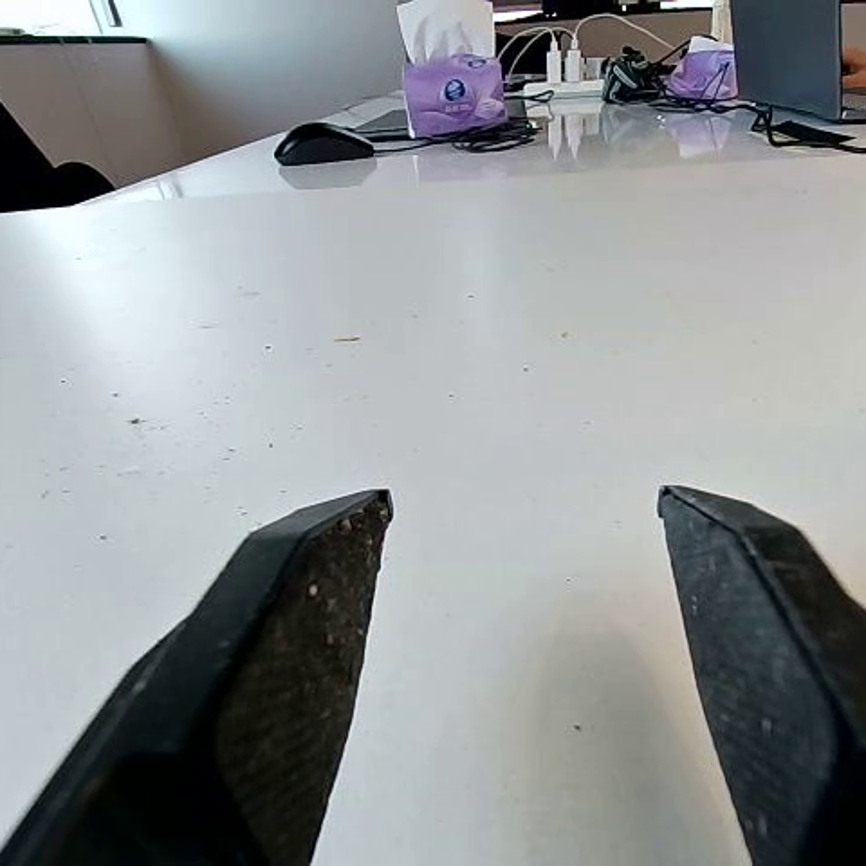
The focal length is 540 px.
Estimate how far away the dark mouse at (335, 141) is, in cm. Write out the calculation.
Physical span ≈ 9.8 cm
Opposite edges: (277, 147), (369, 139)
Apparent span = √((369 - 277)² + (147 - 139)²) = 92 px
Distance from the camera = focal length · physical span / apparent span = 540 · 9.8 / 92 = 57.5 cm
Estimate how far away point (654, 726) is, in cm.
10.1
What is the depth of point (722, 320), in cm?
24.0
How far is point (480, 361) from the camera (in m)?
0.22
